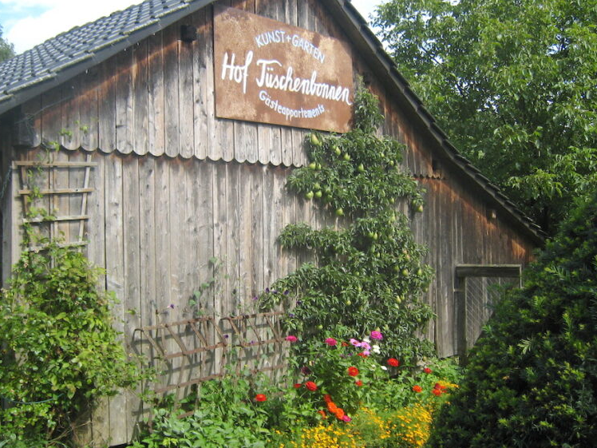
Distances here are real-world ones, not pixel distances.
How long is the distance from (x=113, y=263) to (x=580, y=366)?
445 centimetres

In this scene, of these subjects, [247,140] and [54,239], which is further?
[247,140]

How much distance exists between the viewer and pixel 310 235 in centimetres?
790

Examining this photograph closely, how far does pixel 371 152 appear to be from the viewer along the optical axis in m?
8.61

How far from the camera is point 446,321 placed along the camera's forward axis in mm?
9891

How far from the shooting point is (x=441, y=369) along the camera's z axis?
29.8 ft

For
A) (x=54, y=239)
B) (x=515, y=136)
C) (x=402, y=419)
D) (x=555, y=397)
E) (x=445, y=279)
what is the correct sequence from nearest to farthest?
(x=555, y=397) < (x=54, y=239) < (x=402, y=419) < (x=445, y=279) < (x=515, y=136)

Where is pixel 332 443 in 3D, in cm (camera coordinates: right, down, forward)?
(30, 197, 611)

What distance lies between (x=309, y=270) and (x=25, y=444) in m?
3.75

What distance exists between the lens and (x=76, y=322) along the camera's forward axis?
5.37 meters

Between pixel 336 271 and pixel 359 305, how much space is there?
1.77ft

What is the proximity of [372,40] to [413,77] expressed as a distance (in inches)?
351

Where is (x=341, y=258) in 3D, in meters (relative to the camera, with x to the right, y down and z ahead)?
(0.52, 0.42, 8.29)

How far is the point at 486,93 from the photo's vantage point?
16.2 meters

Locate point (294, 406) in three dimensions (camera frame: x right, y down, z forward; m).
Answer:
(-0.04, 1.82, 6.77)

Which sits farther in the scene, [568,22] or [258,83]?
[568,22]

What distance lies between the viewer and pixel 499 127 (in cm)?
1461

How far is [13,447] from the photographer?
4974mm

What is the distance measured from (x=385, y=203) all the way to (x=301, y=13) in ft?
8.55

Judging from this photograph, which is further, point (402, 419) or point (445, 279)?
point (445, 279)

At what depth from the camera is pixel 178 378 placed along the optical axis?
21.5 ft

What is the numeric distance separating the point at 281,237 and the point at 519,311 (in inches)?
194

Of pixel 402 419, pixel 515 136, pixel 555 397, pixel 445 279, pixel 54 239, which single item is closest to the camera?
pixel 555 397
